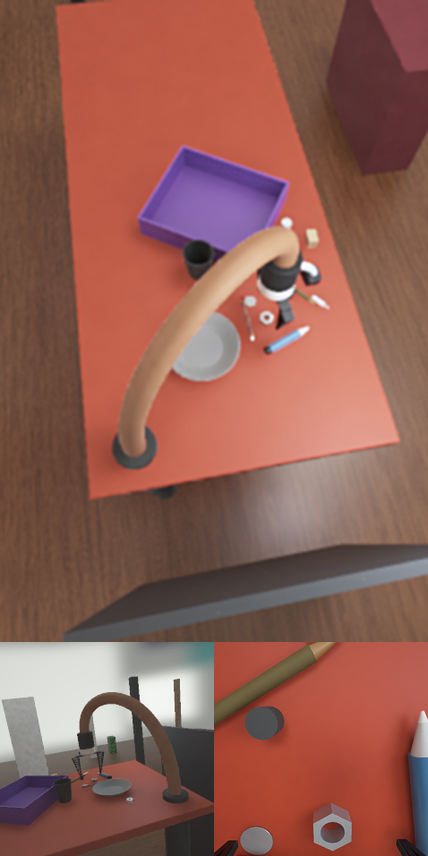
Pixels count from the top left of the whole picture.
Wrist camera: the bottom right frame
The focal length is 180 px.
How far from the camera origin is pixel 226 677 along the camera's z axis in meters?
0.111

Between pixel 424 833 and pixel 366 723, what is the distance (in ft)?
0.269

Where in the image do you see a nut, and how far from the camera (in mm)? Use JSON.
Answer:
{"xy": [334, 834], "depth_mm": 133}

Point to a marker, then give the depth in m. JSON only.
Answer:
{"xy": [427, 791], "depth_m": 0.113}

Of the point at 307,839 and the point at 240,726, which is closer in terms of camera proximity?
the point at 240,726

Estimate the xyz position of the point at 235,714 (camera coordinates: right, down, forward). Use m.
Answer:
(-0.056, -0.022, 0.116)

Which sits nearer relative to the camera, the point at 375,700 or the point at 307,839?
the point at 375,700

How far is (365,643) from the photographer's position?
0.356ft

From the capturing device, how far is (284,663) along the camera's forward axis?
10.1 cm

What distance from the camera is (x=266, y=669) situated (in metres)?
0.110

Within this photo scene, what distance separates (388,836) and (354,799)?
42 millimetres

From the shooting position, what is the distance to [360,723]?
120 mm

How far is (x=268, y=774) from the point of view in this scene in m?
0.127

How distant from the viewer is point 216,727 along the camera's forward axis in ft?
0.387

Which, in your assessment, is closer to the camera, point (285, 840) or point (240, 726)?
point (240, 726)

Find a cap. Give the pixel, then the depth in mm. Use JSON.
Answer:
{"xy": [264, 722], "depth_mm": 98}

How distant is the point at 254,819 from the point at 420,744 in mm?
124

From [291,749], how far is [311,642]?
6.6 centimetres

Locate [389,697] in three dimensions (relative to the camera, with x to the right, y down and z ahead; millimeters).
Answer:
(43, -32, 116)

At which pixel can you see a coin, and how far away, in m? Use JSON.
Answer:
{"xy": [257, 839], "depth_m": 0.137}

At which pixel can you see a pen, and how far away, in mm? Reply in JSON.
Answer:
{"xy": [250, 692], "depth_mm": 103}

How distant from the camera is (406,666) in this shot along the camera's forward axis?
0.112 m
